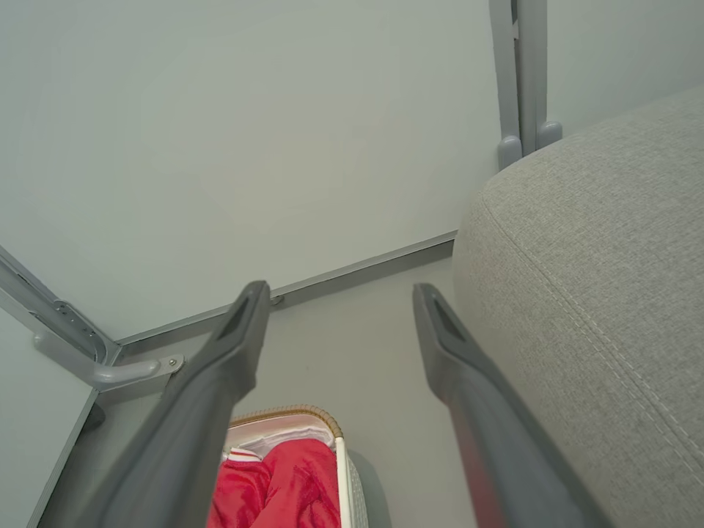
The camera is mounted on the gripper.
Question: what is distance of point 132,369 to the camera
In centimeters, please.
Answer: Looks like 70 centimeters.

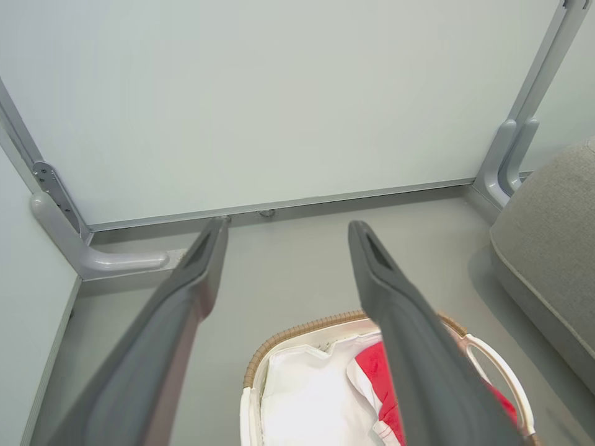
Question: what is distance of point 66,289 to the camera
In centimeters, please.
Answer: Looks like 46 centimeters.

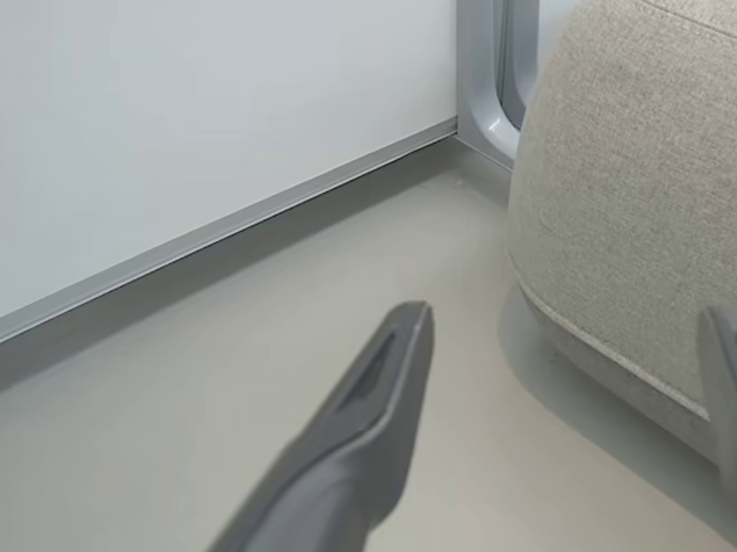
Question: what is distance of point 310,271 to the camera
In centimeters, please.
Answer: Looks like 64 centimeters.

